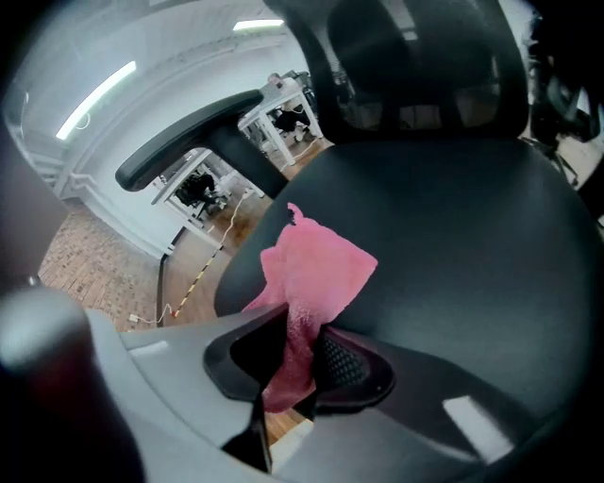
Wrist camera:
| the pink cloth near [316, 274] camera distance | 107 millimeters |
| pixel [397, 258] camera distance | 107 millimeters |
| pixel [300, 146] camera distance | 1861 millimeters |
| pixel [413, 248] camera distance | 104 millimeters |
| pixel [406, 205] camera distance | 130 millimeters |
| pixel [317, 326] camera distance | 98 millimeters |
